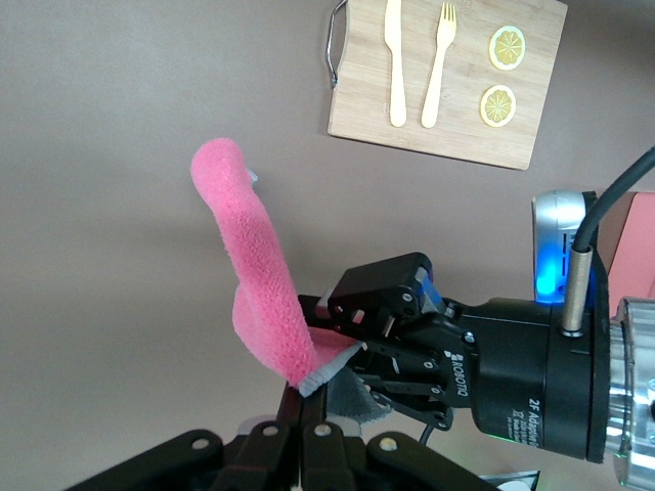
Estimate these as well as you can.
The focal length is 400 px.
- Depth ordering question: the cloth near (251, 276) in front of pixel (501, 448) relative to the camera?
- yes
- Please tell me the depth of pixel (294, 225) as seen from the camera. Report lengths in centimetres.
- 56.0 cm
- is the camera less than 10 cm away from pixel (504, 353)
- no
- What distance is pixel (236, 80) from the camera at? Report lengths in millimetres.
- 490 mm
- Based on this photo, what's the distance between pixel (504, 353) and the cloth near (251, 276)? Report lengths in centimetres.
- 13.5 cm
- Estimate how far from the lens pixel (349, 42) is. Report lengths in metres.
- 0.513 m
